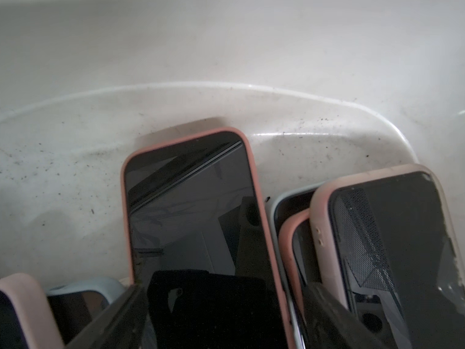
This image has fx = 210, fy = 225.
<question>I'm aiming for the pink-cased phone @ x=201, y=134: left or right from here?</question>
<answer>Left.</answer>
<question>In the wrist camera image, does the gripper need to move up or down to point straight at the pink-cased phone @ x=201, y=134?</question>
<answer>Up.</answer>
<question>How far does the hand need to go straight ahead to be even with the pink-cased phone @ x=201, y=134 in mm? A rough figure will do.</question>
<answer>40 mm.</answer>
